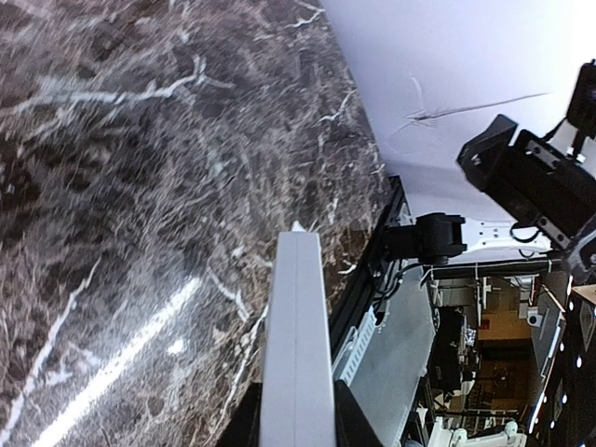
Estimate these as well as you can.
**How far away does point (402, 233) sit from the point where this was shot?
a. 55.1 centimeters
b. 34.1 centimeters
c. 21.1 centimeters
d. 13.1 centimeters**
a

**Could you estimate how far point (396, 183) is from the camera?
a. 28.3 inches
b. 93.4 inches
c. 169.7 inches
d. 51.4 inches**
a

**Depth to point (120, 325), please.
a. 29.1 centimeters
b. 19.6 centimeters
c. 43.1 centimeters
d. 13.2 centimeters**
b

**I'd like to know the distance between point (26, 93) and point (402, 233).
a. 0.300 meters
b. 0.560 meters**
b

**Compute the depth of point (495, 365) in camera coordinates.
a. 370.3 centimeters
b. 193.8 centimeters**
a

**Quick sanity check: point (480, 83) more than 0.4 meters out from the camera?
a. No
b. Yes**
b

